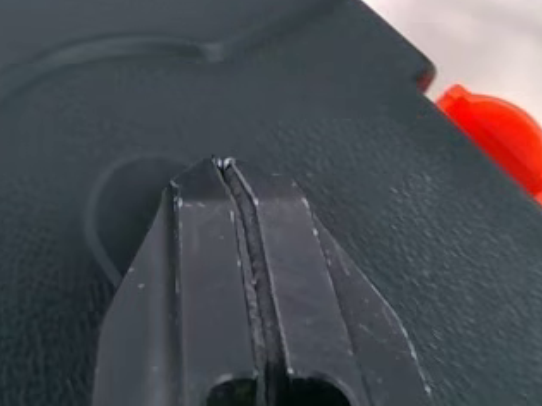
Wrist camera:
Give me the depth of the point at (30, 102). Reply in plain English.
Answer: The camera is separated from the point at (30, 102) by 10.5 cm.
Give me the depth of the point at (21, 2). Reply in plain English.
Answer: The camera is separated from the point at (21, 2) by 11.7 cm.
Give me the depth of the point at (283, 319). Reply in plain English.
Answer: The camera is separated from the point at (283, 319) by 6.6 cm.
Give me the depth of the point at (523, 307). Reply in plain English.
Answer: The camera is separated from the point at (523, 307) by 11.4 cm.
Give me the depth of the point at (329, 78). Reply in plain English.
Answer: The camera is separated from the point at (329, 78) by 13.1 cm.
Give me the depth of the point at (197, 153). Reply in plain English.
Answer: The camera is separated from the point at (197, 153) by 11.0 cm.
